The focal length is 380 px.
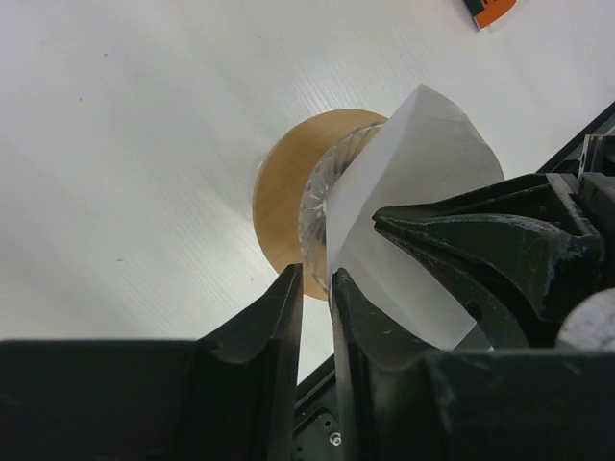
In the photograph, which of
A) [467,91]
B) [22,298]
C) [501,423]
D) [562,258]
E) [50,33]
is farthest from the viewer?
[467,91]

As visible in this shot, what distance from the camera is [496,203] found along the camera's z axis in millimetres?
151

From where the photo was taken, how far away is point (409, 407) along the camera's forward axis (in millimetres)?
37

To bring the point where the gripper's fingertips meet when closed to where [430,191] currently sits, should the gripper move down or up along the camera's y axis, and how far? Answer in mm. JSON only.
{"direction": "up", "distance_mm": 38}

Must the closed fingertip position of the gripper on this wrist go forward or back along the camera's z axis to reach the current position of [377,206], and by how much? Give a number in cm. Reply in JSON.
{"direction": "forward", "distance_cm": 2.7}

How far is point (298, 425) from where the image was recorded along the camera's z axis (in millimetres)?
412

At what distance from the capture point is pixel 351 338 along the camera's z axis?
81mm

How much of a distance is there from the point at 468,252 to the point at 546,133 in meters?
0.411

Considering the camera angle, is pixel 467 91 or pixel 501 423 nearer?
pixel 501 423

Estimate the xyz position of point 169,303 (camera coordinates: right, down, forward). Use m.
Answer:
(-0.133, 0.067, 0.348)

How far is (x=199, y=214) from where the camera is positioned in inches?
13.50

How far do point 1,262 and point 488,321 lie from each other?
1.175 ft

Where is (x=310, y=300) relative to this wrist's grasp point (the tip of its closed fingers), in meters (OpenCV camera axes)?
(-0.003, 0.053, 0.242)

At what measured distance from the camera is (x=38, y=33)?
0.933 feet

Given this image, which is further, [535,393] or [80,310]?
[80,310]

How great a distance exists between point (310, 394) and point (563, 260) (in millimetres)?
375

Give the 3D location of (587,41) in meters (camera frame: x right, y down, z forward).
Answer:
(0.329, -0.227, 0.444)

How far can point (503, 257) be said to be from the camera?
11.1 cm

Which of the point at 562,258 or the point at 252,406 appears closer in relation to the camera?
the point at 252,406

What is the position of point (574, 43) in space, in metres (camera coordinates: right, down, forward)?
(0.309, -0.222, 0.439)

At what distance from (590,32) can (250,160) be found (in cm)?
43.6

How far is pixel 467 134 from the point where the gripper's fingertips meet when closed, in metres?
0.092

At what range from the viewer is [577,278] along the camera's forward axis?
0.086 m

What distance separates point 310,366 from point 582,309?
349 millimetres

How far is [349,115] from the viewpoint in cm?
22.1

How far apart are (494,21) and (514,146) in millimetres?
139

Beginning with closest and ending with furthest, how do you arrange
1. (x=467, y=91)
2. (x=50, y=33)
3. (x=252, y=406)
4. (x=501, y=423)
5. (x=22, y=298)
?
1. (x=501, y=423)
2. (x=252, y=406)
3. (x=50, y=33)
4. (x=22, y=298)
5. (x=467, y=91)
